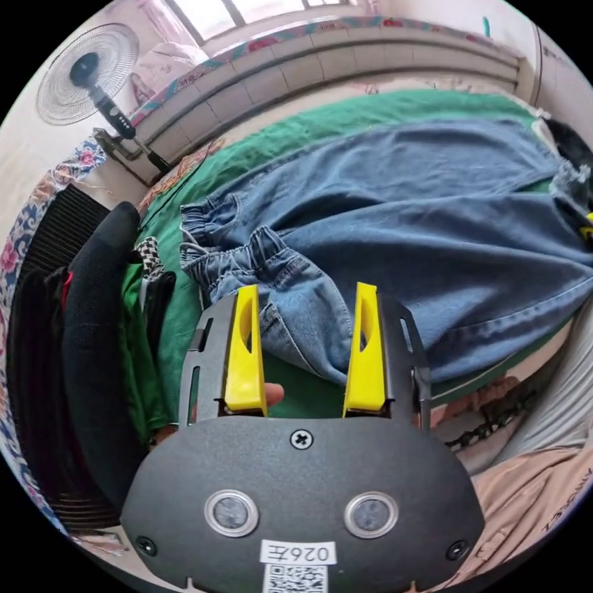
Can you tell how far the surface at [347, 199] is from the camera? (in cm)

37.4

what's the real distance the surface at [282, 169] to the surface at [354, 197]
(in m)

0.291

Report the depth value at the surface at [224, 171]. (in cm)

63.4

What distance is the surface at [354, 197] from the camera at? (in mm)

371

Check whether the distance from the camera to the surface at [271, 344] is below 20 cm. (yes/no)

no

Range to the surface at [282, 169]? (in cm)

52.8

